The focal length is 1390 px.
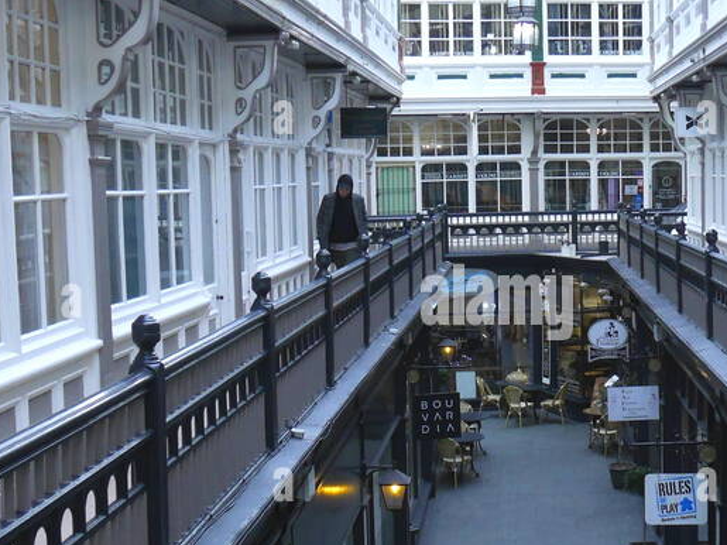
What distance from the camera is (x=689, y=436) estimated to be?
19.0 m

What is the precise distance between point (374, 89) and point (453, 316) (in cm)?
521

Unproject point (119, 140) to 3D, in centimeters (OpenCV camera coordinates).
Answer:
(-197, -106, 1170)

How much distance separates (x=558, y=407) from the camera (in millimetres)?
34233

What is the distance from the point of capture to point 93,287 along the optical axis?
10167 mm

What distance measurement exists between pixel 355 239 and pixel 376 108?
9556 millimetres

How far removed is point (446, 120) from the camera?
38996 mm

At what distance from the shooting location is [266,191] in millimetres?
18732

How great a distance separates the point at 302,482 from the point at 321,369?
2131mm

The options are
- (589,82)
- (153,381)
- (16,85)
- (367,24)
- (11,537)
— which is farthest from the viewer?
(589,82)

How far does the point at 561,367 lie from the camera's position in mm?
37662

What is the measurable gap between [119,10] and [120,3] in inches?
4.7

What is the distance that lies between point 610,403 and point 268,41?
284 inches

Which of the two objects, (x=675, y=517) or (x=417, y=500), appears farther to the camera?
(x=417, y=500)

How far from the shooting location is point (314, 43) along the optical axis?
696 inches

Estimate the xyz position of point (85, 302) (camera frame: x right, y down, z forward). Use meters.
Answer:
(-1.96, 0.23, 10.13)

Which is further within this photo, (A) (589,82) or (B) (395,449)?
(A) (589,82)

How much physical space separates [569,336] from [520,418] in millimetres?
4141

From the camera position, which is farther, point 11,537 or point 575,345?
point 575,345

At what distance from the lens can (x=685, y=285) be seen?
50.0ft

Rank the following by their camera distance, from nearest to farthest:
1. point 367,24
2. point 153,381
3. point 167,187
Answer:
point 153,381 < point 167,187 < point 367,24

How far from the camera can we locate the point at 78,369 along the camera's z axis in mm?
9842

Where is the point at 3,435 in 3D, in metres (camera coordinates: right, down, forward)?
(-2.16, 0.99, 8.63)
